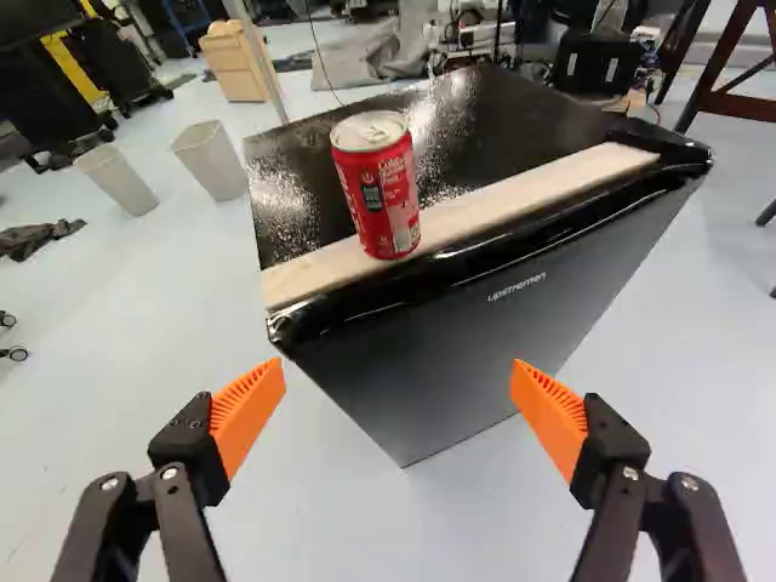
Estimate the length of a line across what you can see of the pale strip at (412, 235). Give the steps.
Actual size ≈ 42.6 cm
Edges: (263, 293), (638, 150)
Size in pixels = √((638 − 263)² + (293 − 150)²) = 401 px
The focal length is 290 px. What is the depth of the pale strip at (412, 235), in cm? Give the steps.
Depth = focal length × actual size / size in pixels = 290 × 42.6 / 401 = 30.8 cm
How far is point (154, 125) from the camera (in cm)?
316.2
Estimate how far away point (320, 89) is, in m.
3.043
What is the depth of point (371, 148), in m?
0.187
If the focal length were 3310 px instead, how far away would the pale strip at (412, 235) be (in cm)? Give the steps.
Depth = focal length × actual size / size in pixels = 3310 × 42.6 / 401 = 351.6 cm
